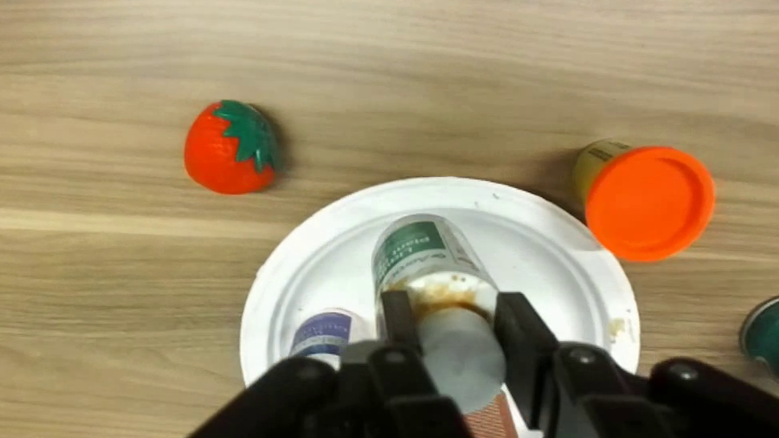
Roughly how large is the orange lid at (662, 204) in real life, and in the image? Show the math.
True size: about 5.4 cm
Edge pixels: (584, 204), (714, 204)
Size in the image = 714 - 584 = 130 px
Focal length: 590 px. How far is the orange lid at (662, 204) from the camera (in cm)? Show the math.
Distance from the camera = focal length * true size / size in the image = 590 * 5.4 / 130 = 24.5 cm
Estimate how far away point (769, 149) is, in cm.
29.3
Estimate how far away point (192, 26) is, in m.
0.290
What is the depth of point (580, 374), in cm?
12.0
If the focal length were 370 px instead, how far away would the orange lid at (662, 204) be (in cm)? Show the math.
Distance from the camera = focal length * true size / size in the image = 370 * 5.4 / 130 = 15.4 cm
